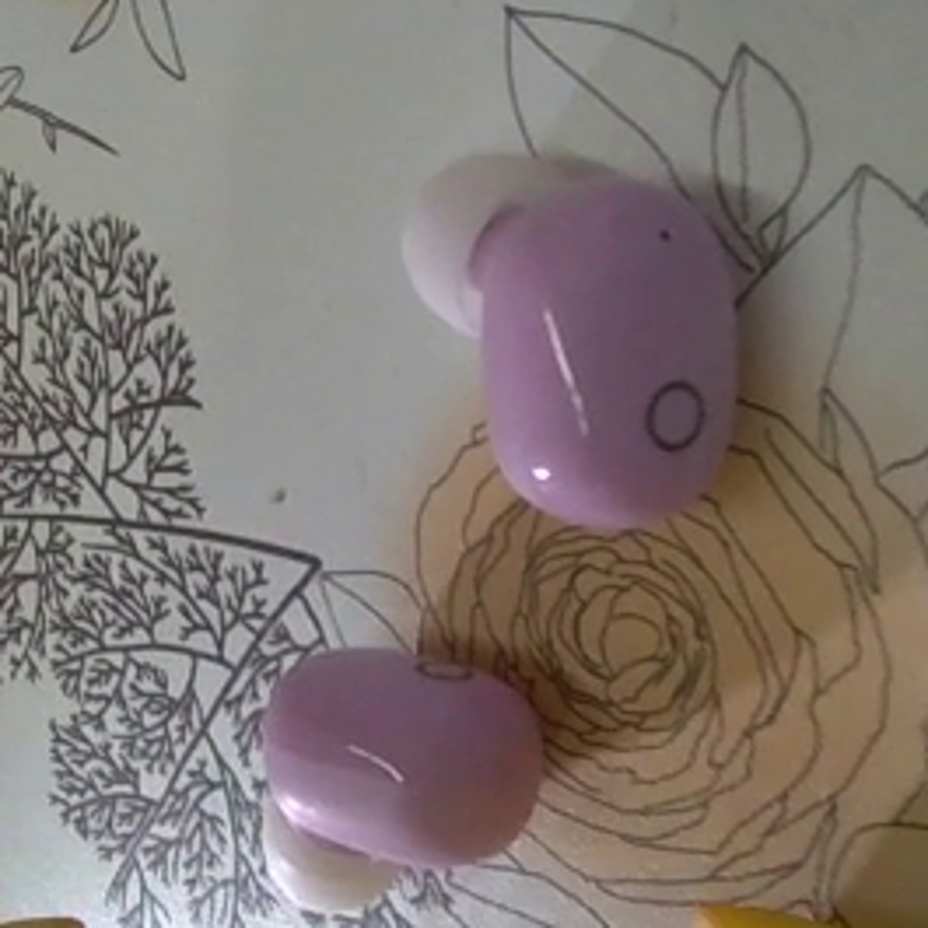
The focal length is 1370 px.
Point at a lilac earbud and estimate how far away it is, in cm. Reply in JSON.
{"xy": [586, 274], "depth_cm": 8.0}
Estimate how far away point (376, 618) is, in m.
0.110
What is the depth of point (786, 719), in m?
0.090
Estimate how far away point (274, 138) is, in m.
0.110
